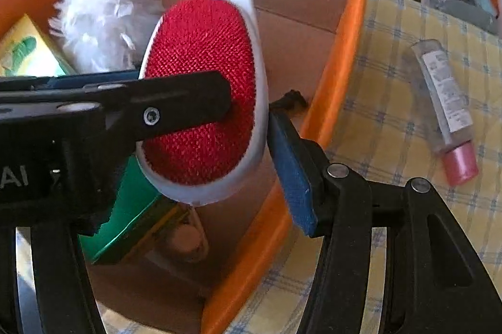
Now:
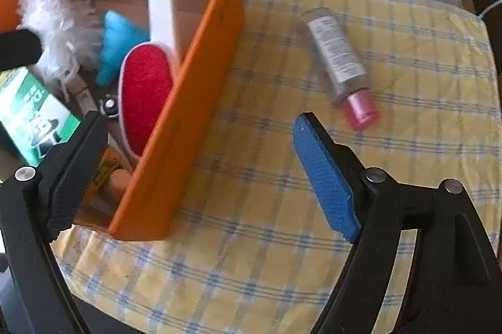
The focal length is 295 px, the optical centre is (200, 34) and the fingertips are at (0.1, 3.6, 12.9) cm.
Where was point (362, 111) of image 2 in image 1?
[465, 167]
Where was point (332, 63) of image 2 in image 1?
[445, 108]
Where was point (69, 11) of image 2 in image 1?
out of view
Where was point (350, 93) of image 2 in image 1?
[457, 145]
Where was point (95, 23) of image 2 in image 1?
[158, 10]
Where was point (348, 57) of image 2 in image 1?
[460, 103]
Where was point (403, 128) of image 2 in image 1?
[488, 185]
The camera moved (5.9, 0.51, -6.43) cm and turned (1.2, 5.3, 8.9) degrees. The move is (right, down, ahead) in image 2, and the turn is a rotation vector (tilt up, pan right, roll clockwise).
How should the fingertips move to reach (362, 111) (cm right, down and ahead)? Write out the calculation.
In image 1: (465, 167)
Lens distortion: too large to triangulate
Depth by eye ≈ 21.0 cm
Right of the camera ≈ 13.3 cm
Down from the camera ≈ 6.3 cm
Offset = (right, down, depth) − fingertips = (13.3, 6.3, 21.0) − (0.1, 3.6, 12.9) = (13.2, 2.7, 8.1) cm
Between the fingers? no
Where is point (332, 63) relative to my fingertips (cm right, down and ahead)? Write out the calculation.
In image 1: (445, 108)
Lens distortion: too large to triangulate
Depth by eye ≈ 23.7 cm
Right of the camera ≈ 11.5 cm
Down from the camera ≈ 2.5 cm
Offset = (right, down, depth) − fingertips = (11.5, 2.5, 23.7) − (0.1, 3.6, 12.9) = (11.4, -1.1, 10.8) cm
Between the fingers? no
